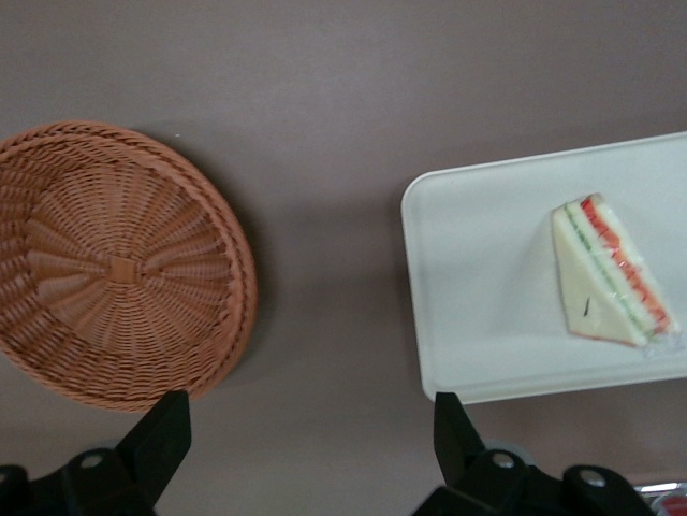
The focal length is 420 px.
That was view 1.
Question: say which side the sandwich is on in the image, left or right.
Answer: Right.

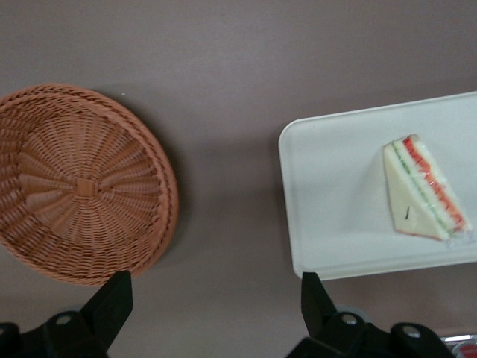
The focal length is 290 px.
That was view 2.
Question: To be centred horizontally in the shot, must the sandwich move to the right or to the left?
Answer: Left.

